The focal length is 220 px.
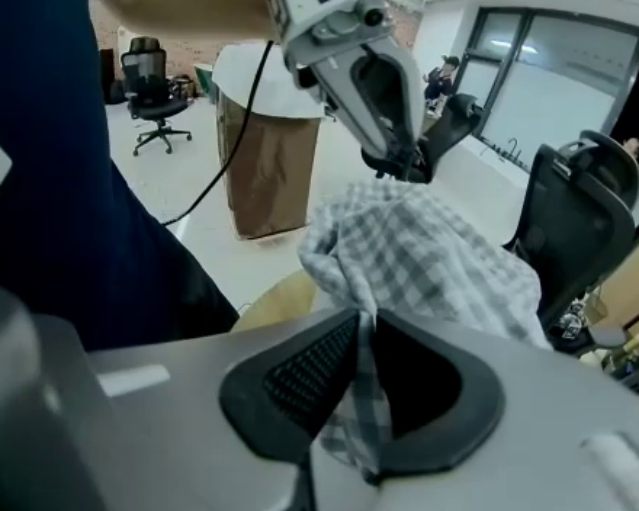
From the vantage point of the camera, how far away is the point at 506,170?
1620 mm

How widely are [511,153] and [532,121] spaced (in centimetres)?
48.7

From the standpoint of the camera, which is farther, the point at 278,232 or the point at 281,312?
the point at 278,232

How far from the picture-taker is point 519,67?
4.422ft

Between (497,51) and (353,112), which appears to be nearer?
(353,112)

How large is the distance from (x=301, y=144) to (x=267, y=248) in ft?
2.31

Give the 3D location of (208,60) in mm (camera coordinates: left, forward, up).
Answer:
(2095, 2708, 3082)

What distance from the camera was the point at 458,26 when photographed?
5.586 ft

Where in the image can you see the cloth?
(413, 246)

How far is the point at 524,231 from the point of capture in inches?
24.94

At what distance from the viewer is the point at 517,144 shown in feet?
5.72

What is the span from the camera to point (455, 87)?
8.036 ft

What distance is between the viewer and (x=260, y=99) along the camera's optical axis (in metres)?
0.65

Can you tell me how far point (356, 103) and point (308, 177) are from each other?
3.101 feet

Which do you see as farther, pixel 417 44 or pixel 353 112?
pixel 417 44

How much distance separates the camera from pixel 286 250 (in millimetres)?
1402

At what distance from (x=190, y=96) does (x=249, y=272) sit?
386.5cm

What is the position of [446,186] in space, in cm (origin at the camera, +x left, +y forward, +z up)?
(-152.9, 225.8, 79.7)
